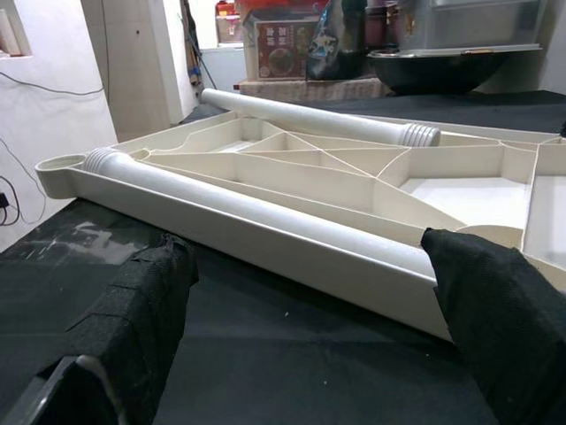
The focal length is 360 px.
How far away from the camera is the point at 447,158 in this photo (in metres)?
0.350

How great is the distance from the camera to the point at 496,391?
0.074m

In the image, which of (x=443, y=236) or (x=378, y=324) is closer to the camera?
(x=443, y=236)

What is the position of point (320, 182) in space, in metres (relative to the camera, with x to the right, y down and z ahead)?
(0.025, -0.025, 0.302)

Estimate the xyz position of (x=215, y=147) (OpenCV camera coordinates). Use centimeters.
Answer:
(-10.0, -8.7, 47.8)

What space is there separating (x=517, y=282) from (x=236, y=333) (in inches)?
6.02

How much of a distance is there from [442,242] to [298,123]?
373 mm

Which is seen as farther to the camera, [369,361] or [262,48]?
[262,48]

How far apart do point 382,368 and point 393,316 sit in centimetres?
2.6

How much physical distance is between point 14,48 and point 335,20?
1187mm

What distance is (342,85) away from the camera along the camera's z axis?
107.3 cm

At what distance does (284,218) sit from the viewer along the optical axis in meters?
0.213

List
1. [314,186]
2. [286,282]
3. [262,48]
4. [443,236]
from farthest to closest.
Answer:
1. [262,48]
2. [314,186]
3. [286,282]
4. [443,236]

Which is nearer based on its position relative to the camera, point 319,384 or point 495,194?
point 319,384

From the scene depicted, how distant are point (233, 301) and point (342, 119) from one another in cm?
27.3

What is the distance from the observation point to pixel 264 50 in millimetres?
1097

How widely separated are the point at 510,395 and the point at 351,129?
360 millimetres

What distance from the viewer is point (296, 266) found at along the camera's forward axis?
20.3 centimetres

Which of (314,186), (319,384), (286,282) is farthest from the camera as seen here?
(314,186)

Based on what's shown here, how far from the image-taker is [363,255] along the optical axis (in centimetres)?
18.0

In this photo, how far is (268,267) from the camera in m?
0.220

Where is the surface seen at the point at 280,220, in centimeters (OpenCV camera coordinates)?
(-0.6, 0.5, 21.3)

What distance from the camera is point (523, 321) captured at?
2.57 inches
